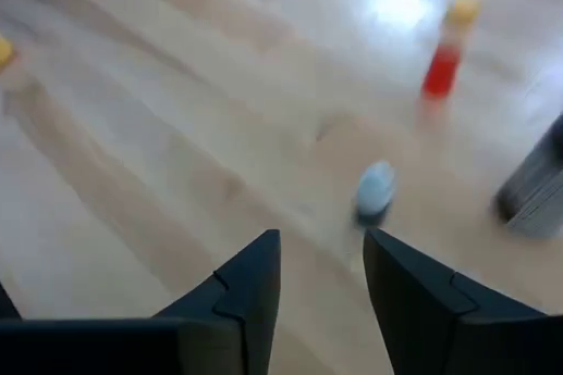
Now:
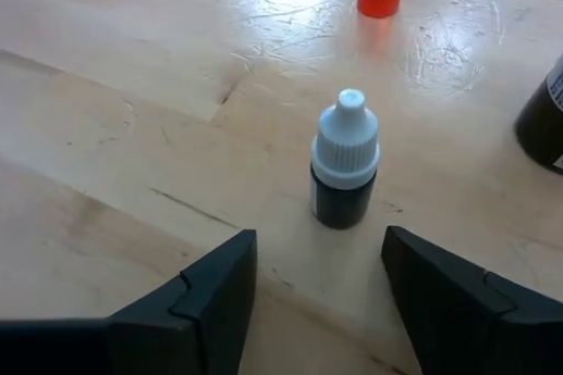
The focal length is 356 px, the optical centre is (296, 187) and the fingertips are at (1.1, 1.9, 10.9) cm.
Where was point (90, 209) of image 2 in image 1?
[236, 188]
